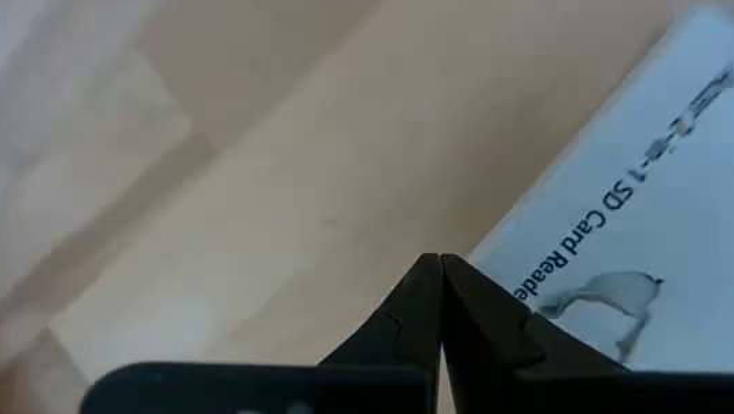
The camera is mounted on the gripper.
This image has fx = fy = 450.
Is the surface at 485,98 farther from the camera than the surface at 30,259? No.
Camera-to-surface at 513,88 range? 12.0 centimeters.
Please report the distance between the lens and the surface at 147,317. 15.9 centimeters.
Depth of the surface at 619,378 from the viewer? 3.4 centimeters.
